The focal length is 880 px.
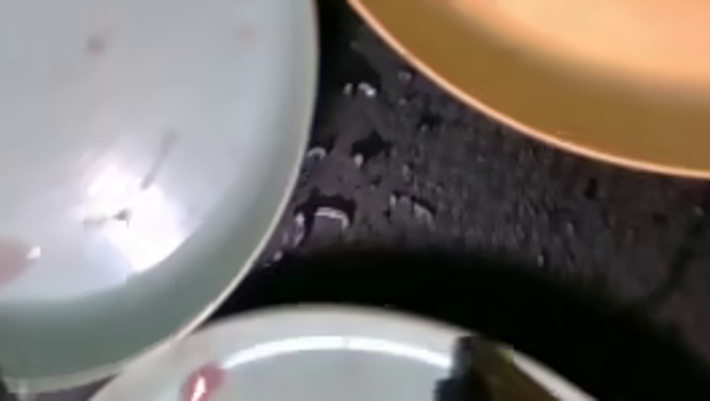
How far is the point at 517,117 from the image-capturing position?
0.195 metres

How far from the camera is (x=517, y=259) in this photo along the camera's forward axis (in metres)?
0.225

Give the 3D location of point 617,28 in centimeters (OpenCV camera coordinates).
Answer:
(5.6, -3.8, 20.0)

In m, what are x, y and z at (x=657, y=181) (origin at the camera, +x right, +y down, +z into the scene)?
(0.068, -0.005, 0.215)

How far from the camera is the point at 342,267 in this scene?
23.1 centimetres

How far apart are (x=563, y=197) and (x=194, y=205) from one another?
90 mm

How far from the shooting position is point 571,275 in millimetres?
225

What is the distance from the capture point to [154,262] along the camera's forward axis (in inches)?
9.08

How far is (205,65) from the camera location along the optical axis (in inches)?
8.39

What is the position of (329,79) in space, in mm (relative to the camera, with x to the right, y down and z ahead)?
(-7, -30, 215)

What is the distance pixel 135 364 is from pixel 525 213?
10.6 cm

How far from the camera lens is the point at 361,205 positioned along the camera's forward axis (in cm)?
22.5

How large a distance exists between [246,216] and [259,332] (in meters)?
0.031

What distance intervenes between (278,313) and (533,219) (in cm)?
6.6

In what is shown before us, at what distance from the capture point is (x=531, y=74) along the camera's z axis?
0.201 meters

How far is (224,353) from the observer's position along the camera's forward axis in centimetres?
23.4

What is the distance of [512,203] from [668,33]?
52 millimetres

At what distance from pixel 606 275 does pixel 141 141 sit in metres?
0.118
